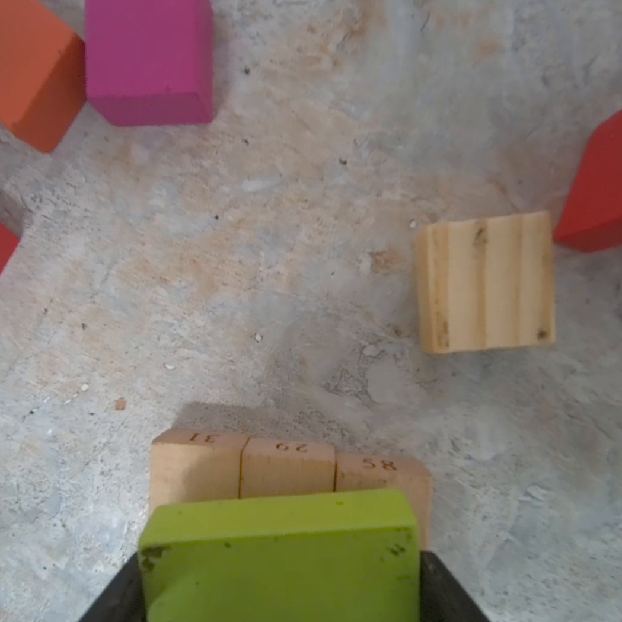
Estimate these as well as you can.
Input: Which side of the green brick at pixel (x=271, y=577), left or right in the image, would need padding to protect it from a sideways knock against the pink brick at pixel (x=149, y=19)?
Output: left
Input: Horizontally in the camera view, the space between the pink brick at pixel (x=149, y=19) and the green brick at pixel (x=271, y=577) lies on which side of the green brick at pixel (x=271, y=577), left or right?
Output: left
